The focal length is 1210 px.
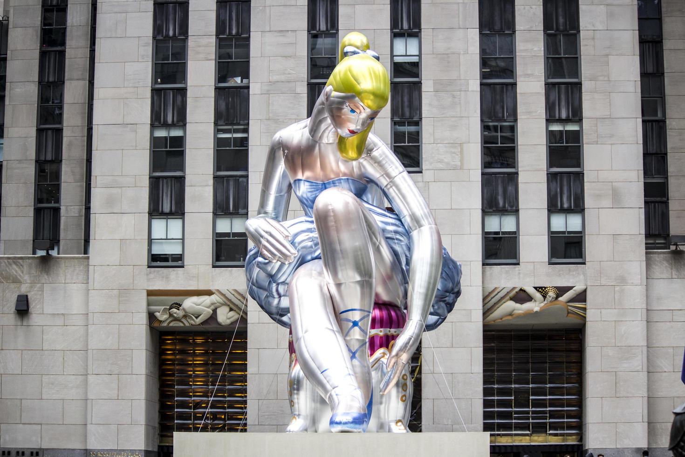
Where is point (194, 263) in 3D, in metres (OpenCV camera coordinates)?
(-4.22, 1.00, 34.44)

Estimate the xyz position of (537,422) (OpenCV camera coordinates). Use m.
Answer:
(5.68, 5.66, 35.28)

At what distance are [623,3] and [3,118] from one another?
779 inches

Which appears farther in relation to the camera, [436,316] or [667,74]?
[667,74]

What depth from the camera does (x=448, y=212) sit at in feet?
111

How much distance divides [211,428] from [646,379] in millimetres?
12542

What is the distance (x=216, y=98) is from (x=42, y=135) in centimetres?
674

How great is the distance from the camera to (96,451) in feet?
111

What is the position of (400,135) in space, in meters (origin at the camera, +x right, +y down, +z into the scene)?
(1.65, -2.66, 34.41)

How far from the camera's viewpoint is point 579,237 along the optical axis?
3428cm

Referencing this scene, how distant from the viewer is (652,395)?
33.8 meters

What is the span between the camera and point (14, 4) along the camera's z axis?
39.0 m

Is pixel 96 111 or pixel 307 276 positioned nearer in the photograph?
pixel 307 276

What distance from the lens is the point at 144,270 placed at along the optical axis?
3447 centimetres

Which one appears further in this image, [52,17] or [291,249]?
[52,17]

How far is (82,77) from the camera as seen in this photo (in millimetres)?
38469

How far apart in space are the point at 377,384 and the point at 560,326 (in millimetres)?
21285

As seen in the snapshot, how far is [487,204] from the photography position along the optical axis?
113ft

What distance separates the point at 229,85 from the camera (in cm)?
3506

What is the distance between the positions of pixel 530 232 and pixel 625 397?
523 cm

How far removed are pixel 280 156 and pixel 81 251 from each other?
23.5m
